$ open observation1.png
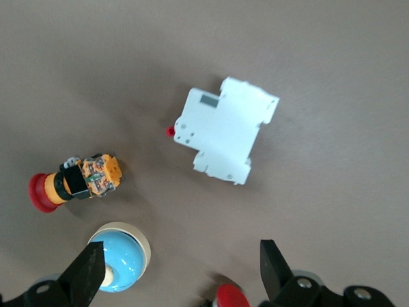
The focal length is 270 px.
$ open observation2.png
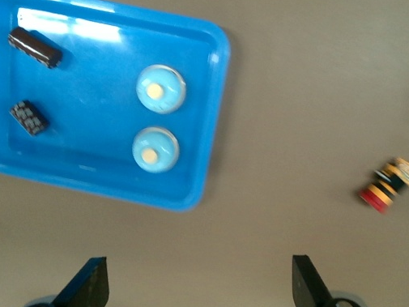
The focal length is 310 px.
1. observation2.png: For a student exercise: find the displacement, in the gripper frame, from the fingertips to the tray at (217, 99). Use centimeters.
The move is 0.9 centimeters to the right, 9.4 centimeters up and 26.3 centimeters forward.
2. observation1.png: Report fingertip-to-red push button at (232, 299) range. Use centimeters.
12.1 centimeters.
